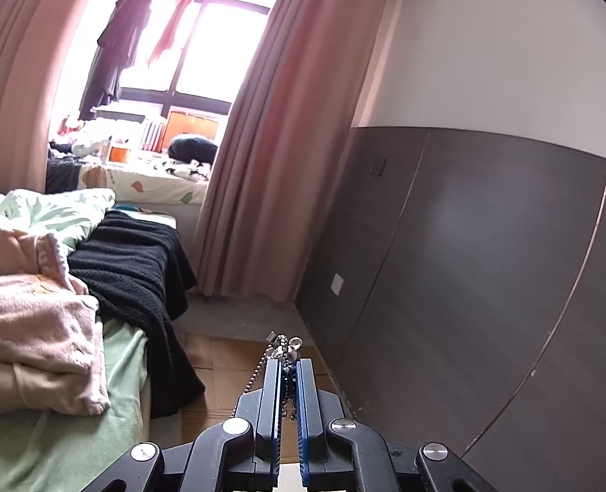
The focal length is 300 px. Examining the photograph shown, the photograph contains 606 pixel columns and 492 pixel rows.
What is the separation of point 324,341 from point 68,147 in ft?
6.864

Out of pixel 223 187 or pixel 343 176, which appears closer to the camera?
pixel 223 187

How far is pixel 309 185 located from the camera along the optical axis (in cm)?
159.4

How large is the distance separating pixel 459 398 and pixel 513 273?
0.374m

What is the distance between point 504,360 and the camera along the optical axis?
587mm

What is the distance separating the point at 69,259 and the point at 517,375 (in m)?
1.245

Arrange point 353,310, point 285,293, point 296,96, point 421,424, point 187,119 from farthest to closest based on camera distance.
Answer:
point 187,119, point 285,293, point 296,96, point 353,310, point 421,424

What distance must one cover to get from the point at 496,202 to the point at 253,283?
1.351 meters

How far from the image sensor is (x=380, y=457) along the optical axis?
5.8 cm

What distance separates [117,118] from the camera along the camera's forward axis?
53.45 inches

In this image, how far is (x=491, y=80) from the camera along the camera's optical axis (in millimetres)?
776

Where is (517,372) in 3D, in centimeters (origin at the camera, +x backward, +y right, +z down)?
(-54.0, 53.3, 28.0)

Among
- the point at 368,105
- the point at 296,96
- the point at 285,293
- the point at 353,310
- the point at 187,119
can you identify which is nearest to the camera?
the point at 353,310

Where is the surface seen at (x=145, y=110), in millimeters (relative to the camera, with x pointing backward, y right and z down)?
(-2046, -1262, -1177)

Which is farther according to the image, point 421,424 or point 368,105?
point 368,105

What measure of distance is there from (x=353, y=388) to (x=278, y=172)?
43.54 inches

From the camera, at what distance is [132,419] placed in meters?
0.376

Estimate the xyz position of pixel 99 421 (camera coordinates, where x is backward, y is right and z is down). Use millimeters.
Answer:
(-328, -325, 267)

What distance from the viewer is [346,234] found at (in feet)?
4.913

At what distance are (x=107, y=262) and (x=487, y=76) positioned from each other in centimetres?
139.1

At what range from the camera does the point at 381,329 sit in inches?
42.62

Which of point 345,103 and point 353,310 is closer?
point 353,310

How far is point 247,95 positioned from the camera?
133.1 centimetres
